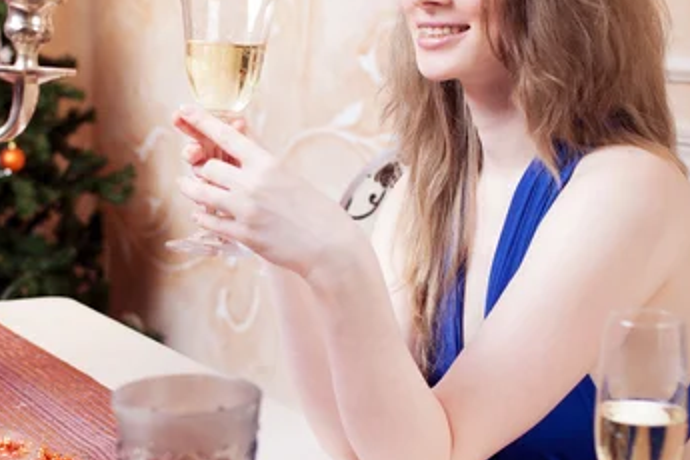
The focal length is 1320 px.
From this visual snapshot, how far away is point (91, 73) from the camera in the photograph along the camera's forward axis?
496 cm

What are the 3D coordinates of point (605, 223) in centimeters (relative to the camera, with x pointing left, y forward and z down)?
(-30, 150, -1)

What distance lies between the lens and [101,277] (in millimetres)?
4622

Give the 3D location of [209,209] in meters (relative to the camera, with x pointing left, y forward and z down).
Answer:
(0.13, 1.24, -0.02)

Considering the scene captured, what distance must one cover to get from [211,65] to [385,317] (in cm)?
30

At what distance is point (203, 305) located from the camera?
4.44 m

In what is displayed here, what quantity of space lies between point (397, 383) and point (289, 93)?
260 cm

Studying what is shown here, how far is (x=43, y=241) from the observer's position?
4.17 m

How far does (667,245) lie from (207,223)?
1.99 ft

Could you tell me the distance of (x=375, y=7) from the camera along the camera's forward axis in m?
3.45

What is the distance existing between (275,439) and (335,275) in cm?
41

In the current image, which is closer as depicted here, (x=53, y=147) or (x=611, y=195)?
(x=611, y=195)

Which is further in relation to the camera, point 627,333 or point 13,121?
point 13,121

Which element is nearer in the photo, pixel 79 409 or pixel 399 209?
pixel 79 409

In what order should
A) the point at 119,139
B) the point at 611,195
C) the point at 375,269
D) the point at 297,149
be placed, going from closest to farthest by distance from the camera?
1. the point at 375,269
2. the point at 611,195
3. the point at 297,149
4. the point at 119,139

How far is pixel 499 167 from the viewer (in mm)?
1790

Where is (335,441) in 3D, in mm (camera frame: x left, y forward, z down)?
(11, 1498, 238)

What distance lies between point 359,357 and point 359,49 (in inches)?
90.6

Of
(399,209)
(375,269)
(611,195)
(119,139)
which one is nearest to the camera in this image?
(375,269)

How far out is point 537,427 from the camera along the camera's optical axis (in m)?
1.61

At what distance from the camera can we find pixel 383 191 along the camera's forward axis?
2.56 metres

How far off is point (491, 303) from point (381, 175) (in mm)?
912

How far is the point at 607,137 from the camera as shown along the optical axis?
166 centimetres
